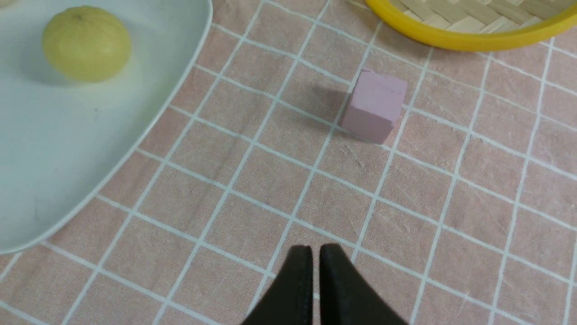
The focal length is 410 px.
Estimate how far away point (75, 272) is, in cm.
25.4
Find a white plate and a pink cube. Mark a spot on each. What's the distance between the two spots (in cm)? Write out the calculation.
White plate: pixel (75, 127), depth ≈ 28.5 cm
Pink cube: pixel (377, 97), depth ≈ 28.1 cm
Difference across the image ≈ 21.0 cm
Depth difference = 28.5 − 28.1 = 0.4 cm
Distance = √(difference across the image² + depth difference²) = √(21.0² + 0.4²) = 21.0 cm
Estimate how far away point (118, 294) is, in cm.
25.1
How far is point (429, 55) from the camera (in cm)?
34.2
